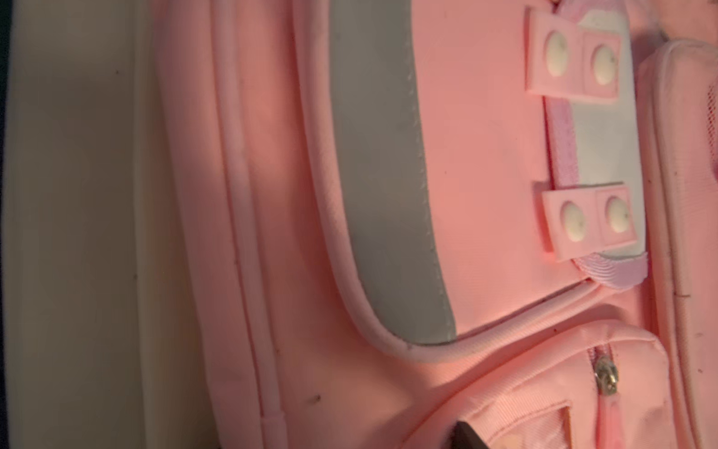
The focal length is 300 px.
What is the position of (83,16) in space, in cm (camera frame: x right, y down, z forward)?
(-7.3, -5.1, 8.3)

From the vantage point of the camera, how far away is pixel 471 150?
0.100m

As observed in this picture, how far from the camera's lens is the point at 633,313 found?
0.140 m

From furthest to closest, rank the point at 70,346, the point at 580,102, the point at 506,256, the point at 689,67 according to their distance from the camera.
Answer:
the point at 689,67 → the point at 580,102 → the point at 506,256 → the point at 70,346

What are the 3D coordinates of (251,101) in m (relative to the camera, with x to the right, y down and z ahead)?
(-0.024, -0.026, 0.070)

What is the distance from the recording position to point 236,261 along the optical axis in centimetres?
6.9

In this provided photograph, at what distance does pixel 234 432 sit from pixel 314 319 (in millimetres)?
30

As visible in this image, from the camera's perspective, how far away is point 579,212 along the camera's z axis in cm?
11.6

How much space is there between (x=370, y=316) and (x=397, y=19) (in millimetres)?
75

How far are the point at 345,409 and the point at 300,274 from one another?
0.037 metres

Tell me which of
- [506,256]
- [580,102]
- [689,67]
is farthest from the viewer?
[689,67]

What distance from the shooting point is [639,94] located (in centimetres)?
15.0

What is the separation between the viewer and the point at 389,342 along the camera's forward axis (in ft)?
0.262

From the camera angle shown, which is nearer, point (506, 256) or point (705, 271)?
point (506, 256)

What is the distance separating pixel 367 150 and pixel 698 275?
178 millimetres

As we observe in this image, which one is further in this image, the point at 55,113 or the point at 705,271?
the point at 705,271

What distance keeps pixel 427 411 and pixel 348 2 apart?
0.106m

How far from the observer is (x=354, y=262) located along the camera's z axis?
0.077 m

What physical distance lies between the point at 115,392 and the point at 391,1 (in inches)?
4.93

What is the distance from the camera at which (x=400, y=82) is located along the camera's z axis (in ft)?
0.283

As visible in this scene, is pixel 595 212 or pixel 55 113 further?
pixel 595 212

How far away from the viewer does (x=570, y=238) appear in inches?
4.50

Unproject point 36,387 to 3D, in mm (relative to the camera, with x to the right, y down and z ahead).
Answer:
(-86, 41, 77)
